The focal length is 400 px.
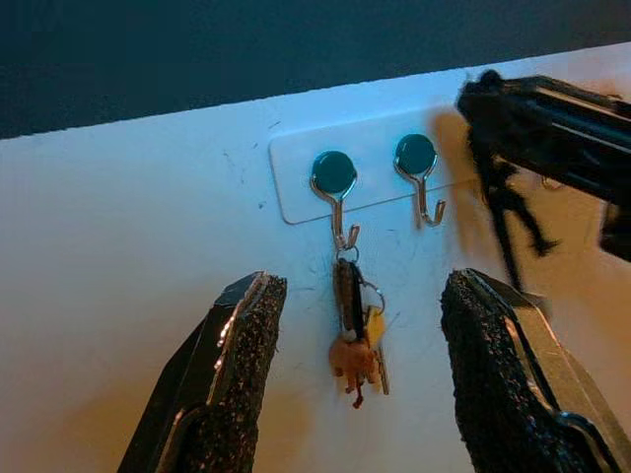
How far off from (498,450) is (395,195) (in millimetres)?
133

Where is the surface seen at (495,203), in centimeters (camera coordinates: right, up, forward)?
(9.1, 1.7, 20.7)

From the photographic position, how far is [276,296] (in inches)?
4.23

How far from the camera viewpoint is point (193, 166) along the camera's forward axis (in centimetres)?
16.6

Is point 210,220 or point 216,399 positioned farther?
point 210,220

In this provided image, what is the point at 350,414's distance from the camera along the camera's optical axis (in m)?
0.208

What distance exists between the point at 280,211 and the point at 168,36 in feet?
0.270

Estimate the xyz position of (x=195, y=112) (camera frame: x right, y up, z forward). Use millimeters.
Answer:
(-50, 50, 164)

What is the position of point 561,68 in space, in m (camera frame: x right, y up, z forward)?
(0.126, 0.087, 0.206)

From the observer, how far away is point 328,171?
17.9 cm

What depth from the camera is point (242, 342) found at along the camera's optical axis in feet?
0.269

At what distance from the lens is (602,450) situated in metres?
0.060

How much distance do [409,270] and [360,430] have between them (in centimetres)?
8.9

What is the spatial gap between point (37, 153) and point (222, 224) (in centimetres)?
7.3

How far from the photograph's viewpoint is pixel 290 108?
0.173 metres

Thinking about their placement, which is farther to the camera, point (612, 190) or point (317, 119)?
point (317, 119)

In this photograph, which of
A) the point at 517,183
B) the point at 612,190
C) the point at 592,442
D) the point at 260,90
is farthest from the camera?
the point at 517,183

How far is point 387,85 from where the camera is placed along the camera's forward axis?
0.184 metres

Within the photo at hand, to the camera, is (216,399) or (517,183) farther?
(517,183)

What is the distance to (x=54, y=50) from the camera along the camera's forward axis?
14.6 centimetres

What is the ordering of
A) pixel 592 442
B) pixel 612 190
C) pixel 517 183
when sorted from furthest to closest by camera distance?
pixel 517 183 → pixel 612 190 → pixel 592 442

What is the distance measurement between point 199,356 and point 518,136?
0.144m
